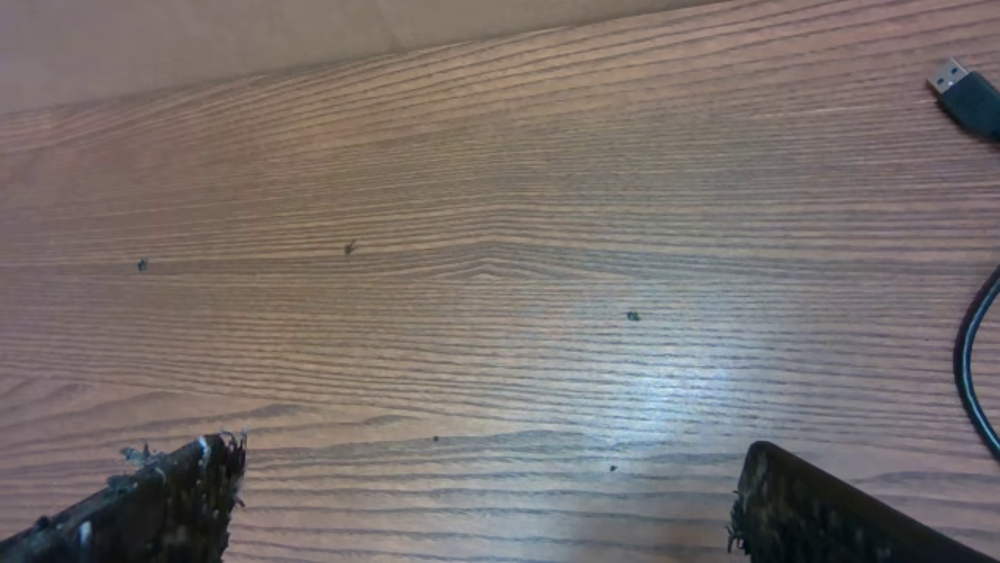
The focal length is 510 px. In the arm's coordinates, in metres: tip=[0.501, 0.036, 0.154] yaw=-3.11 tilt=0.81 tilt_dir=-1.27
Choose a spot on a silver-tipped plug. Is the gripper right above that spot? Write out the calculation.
Silver-tipped plug: pixel (966, 94)
Going straight down, the gripper lands at: (590, 464)
Offset right in the picture: about 0.188 m
Offset up in the picture: about 0.165 m
Picture right, in the arm's axes = (cos(yaw), sin(yaw)) = (cos(-3.11), sin(-3.11)) = (-1.000, -0.032)
Picture up, in the arm's axes = (-sin(yaw), cos(yaw)) = (0.032, -1.000)
Move = offset right * picture right + offset up * picture up = 0.188 * (-1.000, -0.032) + 0.165 * (0.032, -1.000) = (-0.183, -0.171) m
Target = tip + move = (0.501, 0.036) + (-0.183, -0.171) = (0.318, -0.135) m
Distance to move = sqrt((-0.183)^2 + (-0.171)^2) = 0.250 m
Lined up (within 0.02 m)? 0.250 >= 0.02, so no
